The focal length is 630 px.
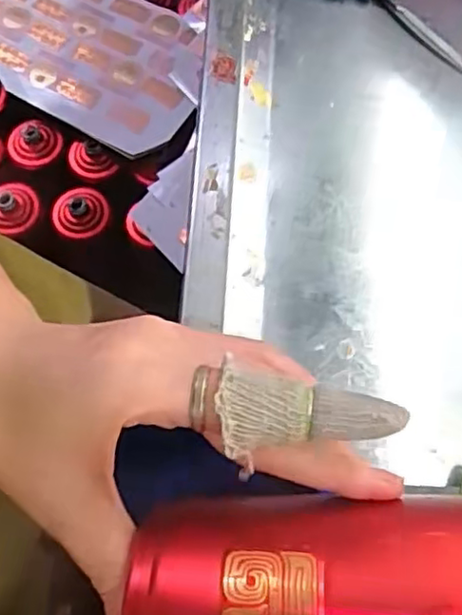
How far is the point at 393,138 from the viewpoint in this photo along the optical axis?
388 millimetres

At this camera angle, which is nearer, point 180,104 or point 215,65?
point 215,65

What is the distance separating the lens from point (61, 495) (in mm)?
217

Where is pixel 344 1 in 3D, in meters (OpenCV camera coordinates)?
(0.078, -0.210, 0.421)

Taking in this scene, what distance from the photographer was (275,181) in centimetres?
37.6

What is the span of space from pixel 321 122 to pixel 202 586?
0.282 metres

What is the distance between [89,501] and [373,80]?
0.313 metres

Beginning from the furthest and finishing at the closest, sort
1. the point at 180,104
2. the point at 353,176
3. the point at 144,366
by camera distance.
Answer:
the point at 180,104
the point at 353,176
the point at 144,366

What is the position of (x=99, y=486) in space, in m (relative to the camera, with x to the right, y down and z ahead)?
(-0.044, 0.059, 0.215)

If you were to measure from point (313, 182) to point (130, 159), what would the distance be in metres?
0.511

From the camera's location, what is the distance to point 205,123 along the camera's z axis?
1.249 feet

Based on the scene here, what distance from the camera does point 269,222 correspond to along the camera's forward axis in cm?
36.4

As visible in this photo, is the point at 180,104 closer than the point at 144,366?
No

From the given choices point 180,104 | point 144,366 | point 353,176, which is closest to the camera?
point 144,366

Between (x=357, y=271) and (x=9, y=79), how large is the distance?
2.313 ft

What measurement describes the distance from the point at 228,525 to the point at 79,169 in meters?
0.717

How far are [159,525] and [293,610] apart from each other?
0.191 ft

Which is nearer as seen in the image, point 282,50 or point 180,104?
point 282,50

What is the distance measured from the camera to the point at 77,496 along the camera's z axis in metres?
0.216

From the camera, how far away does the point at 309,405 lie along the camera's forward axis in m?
0.193

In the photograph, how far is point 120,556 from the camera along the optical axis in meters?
0.216

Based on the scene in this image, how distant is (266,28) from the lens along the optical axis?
41.0 cm

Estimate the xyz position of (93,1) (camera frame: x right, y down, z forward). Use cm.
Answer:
(-20.1, -44.9, 90.1)
